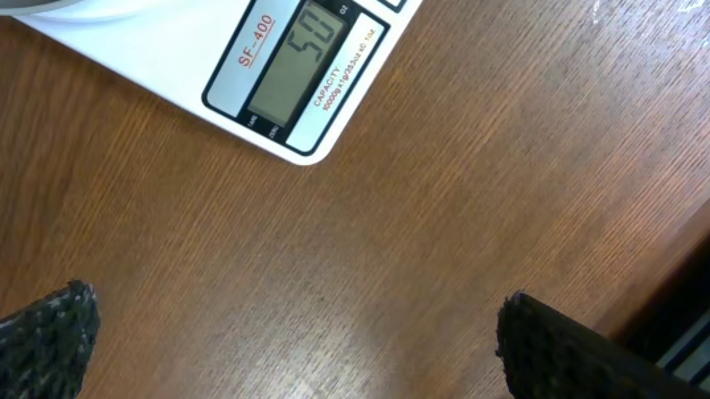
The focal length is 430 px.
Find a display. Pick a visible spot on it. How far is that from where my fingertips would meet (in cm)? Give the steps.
Where the fingertips would meet: at (301, 313), depth ≈ 9.5 cm
Display: at (319, 29), depth ≈ 17.9 cm
Ahead = object depth − fingertip depth = 17.9 − 9.5 = 8.4 cm
Right of the fingertips ≈ 0.6 cm
Down from the fingertips ≈ -8.9 cm
Total distance = √(ahead² + right² + down²) = √(8.4² + 0.6² + (-8.9)²) = 12.3 cm
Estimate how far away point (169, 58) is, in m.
0.173
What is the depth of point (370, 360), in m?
0.251
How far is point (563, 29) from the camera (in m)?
0.202
